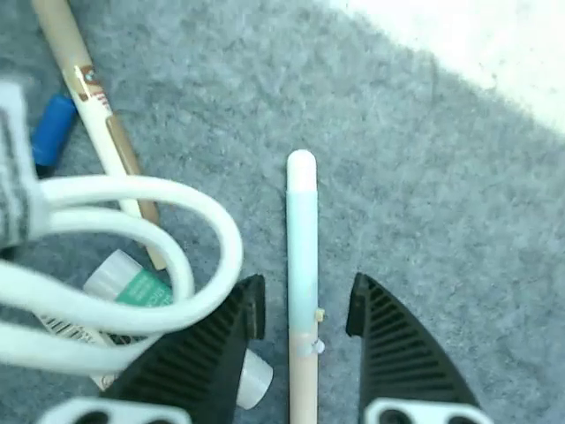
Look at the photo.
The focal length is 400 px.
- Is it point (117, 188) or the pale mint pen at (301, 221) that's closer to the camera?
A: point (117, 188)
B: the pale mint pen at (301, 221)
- A
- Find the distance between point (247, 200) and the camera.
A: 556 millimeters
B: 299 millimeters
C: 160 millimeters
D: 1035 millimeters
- C
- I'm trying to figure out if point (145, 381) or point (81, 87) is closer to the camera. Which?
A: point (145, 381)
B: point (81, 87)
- A
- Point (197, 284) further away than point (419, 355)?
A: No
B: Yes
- B
